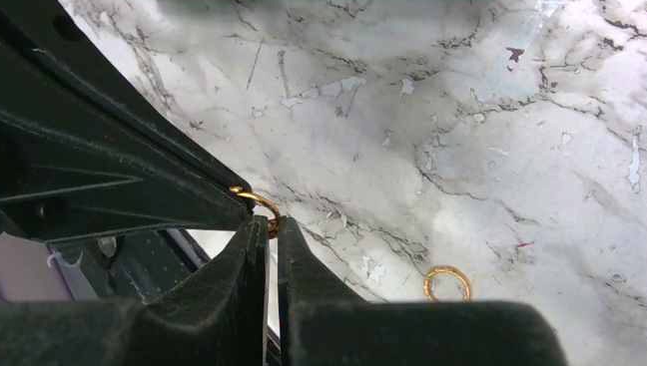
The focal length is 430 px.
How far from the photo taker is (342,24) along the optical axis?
0.216 meters

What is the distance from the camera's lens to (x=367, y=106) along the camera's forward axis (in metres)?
0.216

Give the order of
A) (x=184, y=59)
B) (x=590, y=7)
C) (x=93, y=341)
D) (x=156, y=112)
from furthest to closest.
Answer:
1. (x=184, y=59)
2. (x=590, y=7)
3. (x=156, y=112)
4. (x=93, y=341)

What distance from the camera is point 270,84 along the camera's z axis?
0.249 metres

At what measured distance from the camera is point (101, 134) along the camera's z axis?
0.120 meters

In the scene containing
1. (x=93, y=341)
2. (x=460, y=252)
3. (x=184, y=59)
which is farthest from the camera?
(x=184, y=59)

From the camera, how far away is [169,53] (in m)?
0.295

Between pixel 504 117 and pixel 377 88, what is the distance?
59mm

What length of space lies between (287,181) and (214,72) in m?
0.088

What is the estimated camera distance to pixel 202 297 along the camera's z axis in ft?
0.254

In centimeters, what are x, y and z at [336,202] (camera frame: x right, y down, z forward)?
(0.7, 1.1, 23.6)

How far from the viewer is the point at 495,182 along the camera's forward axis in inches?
7.44

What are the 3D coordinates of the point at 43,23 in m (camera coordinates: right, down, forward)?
(-0.081, -0.046, 0.116)

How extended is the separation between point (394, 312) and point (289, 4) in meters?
0.226

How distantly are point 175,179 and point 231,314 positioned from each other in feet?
0.238

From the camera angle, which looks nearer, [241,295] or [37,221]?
[241,295]

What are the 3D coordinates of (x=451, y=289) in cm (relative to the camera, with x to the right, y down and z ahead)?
(5.9, 5.0, 20.8)

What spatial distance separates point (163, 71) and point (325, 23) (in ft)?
0.466

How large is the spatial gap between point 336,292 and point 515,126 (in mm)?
132

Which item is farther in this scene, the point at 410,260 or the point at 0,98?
the point at 410,260

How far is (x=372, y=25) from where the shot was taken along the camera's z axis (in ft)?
0.680

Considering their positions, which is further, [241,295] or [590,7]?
[590,7]

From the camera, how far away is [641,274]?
0.167 metres
